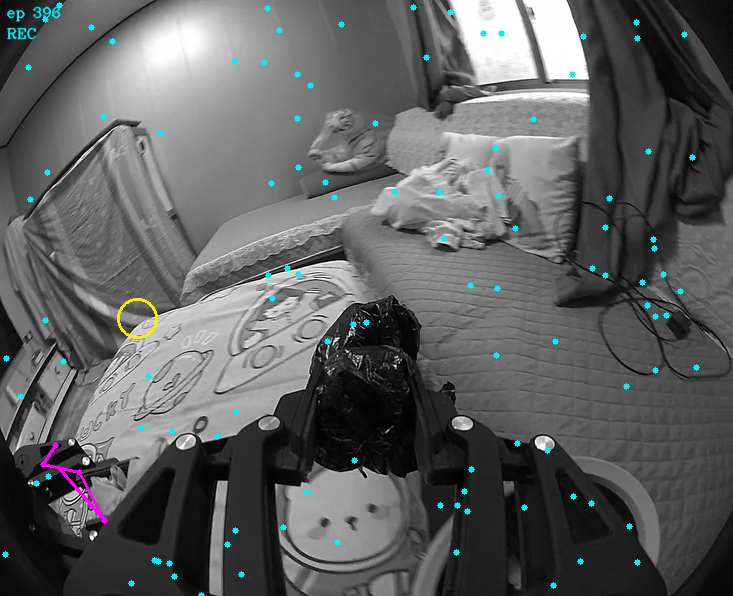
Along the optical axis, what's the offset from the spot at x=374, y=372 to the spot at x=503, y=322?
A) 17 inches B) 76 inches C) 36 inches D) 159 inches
A
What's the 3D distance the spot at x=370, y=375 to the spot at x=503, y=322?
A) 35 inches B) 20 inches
B
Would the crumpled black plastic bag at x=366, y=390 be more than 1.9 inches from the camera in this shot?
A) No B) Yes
B
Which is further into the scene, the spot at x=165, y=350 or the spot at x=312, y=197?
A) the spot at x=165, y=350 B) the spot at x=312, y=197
B
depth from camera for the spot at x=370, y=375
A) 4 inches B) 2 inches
A
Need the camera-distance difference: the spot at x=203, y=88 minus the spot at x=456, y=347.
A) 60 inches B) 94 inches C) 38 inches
C
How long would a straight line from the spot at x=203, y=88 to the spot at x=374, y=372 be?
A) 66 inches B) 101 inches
B
